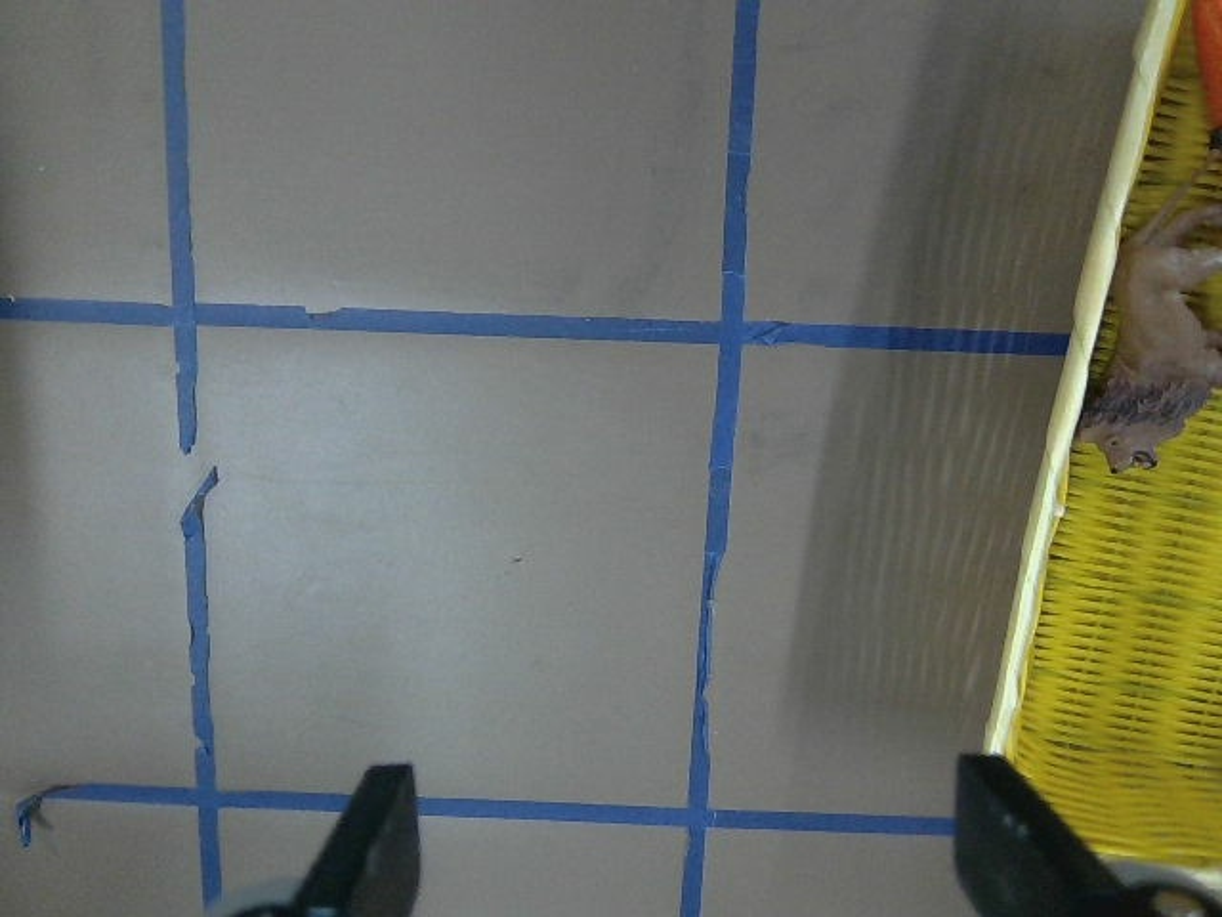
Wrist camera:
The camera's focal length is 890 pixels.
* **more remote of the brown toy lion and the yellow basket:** the yellow basket
